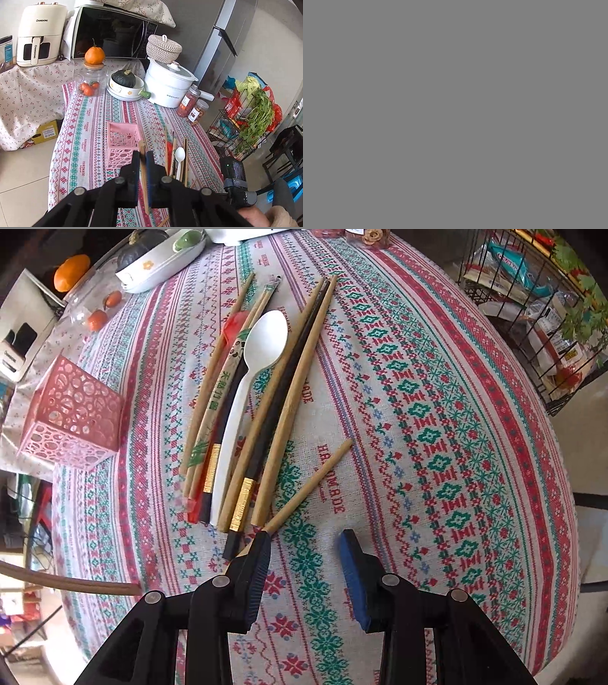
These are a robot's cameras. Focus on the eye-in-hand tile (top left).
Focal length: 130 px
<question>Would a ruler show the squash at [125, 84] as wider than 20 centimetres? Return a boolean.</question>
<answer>False</answer>
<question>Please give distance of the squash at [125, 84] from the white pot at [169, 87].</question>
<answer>It comes to 17.9 centimetres.</answer>
